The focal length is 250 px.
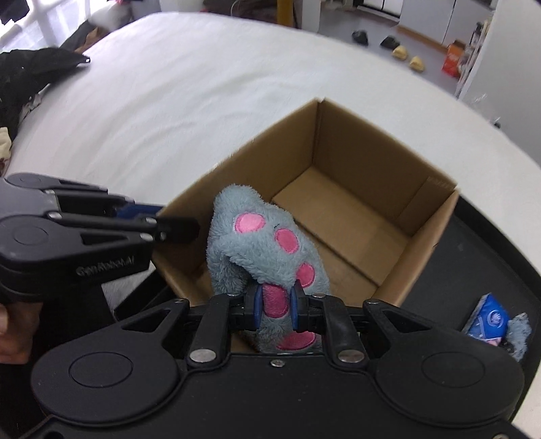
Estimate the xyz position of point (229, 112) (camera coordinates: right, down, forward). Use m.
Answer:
(-0.077, -0.181, 0.376)

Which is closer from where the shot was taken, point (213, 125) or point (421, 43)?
point (213, 125)

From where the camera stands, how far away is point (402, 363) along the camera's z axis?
0.163 ft

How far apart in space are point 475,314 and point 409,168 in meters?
0.18

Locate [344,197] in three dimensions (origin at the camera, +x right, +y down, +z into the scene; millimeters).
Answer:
(75, -30, 276)

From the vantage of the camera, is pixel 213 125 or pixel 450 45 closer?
pixel 213 125

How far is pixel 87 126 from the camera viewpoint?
15.10 inches

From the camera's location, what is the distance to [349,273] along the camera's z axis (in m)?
0.24

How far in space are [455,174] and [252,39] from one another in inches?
22.61

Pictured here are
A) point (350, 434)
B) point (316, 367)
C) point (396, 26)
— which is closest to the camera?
point (350, 434)

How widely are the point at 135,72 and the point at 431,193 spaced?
670 mm

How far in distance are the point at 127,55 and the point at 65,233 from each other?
0.77m

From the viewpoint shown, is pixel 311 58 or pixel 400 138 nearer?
pixel 400 138

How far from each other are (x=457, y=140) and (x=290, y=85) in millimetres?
331

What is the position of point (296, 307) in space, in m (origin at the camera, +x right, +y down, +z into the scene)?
(0.008, 0.034, 0.098)

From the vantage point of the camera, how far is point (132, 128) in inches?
14.45

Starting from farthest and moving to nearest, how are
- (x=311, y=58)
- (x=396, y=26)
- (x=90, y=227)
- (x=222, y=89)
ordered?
(x=396, y=26) > (x=311, y=58) > (x=222, y=89) > (x=90, y=227)

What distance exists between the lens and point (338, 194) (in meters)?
0.28

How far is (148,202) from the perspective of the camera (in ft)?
0.96

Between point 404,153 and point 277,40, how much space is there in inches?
21.17

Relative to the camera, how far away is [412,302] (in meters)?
0.23

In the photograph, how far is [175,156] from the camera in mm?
331

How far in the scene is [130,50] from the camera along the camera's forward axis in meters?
0.57
